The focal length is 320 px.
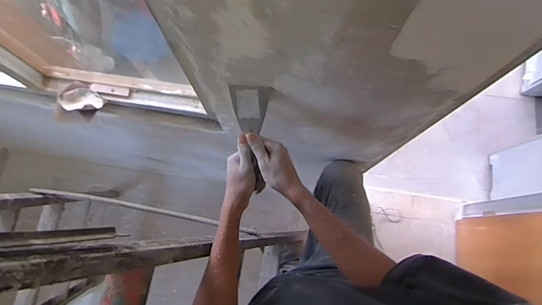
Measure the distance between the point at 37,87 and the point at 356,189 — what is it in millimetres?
814

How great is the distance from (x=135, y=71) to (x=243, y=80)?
1495mm

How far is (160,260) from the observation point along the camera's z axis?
0.42 m

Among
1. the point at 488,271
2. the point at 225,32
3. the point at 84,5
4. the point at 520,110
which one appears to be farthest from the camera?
the point at 520,110

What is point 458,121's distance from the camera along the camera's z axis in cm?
173.4

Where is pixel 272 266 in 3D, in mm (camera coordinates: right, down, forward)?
(3, 324, 914)

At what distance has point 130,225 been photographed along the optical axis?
5.331 ft

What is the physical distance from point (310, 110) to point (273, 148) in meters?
0.11

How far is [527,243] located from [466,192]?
655 mm

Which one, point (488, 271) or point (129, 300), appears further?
point (488, 271)

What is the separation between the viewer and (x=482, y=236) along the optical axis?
1319mm

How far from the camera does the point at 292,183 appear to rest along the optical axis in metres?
0.54

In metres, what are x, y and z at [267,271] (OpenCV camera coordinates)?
(-0.009, 0.337, 0.911)

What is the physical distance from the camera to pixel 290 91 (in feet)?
1.76

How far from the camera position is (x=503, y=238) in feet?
3.80

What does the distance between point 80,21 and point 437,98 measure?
167.3 centimetres

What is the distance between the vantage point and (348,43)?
39.0 cm

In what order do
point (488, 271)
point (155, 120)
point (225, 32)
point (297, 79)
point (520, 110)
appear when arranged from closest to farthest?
point (225, 32), point (297, 79), point (155, 120), point (488, 271), point (520, 110)

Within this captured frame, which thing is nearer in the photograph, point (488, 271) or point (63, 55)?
point (488, 271)

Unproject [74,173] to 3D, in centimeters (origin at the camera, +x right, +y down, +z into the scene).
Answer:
(-103.7, 11.1, 170.0)

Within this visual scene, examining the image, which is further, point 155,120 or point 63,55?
point 63,55

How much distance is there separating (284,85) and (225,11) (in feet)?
0.59

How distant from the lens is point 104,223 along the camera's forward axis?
4.935 ft
